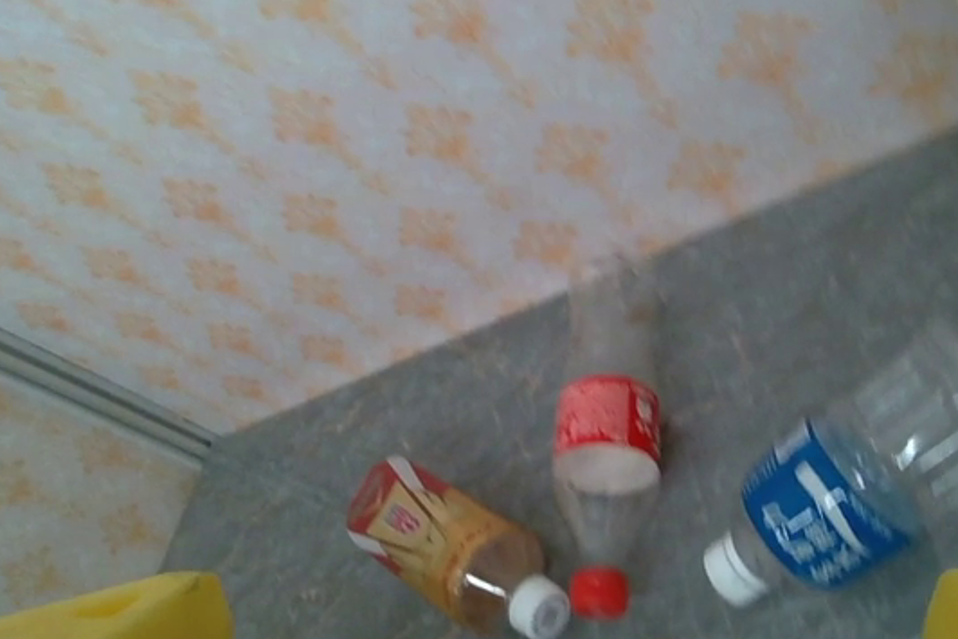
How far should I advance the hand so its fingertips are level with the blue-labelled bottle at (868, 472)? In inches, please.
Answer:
6.4 in
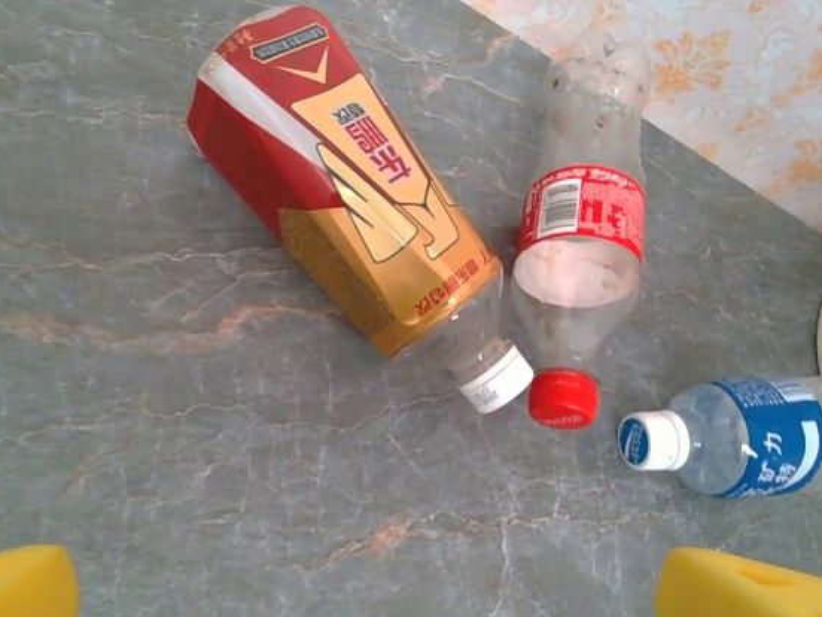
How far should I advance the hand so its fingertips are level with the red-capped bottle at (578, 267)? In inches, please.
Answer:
8.1 in
